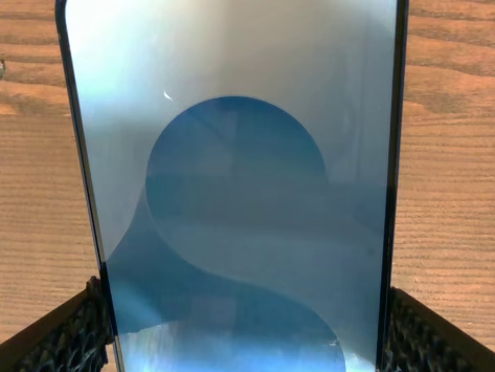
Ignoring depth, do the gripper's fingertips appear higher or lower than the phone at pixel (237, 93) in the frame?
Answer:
lower
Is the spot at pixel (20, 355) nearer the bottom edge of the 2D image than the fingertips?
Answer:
yes
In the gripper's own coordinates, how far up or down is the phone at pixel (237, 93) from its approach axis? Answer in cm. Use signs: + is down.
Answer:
-5.8
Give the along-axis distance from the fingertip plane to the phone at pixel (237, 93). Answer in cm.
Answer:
0.6
